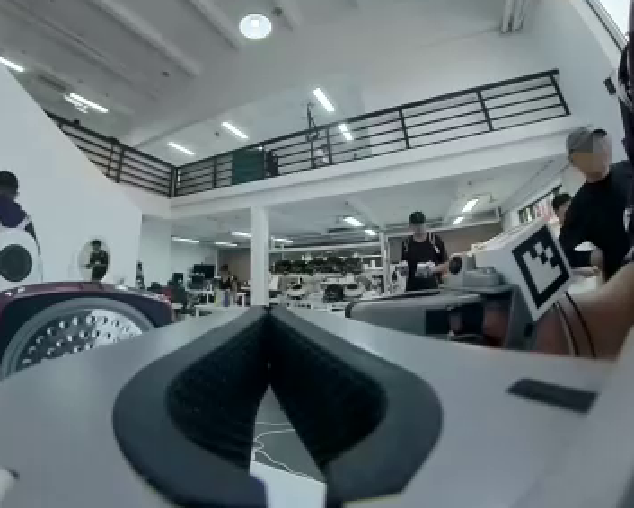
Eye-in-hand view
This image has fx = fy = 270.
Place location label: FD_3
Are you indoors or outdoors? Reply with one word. Indoors
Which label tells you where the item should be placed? The label is FD_3.
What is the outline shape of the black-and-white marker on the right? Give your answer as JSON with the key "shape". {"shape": "square"}
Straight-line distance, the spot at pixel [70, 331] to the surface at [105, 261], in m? 3.50 m
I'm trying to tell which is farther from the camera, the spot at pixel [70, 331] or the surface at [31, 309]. the spot at pixel [70, 331]
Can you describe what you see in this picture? A pair of dark gripper fingers points into a large white workshop-like room with a railed upper level, ceiling lights, several people, and a black-and-white square marker on the right.
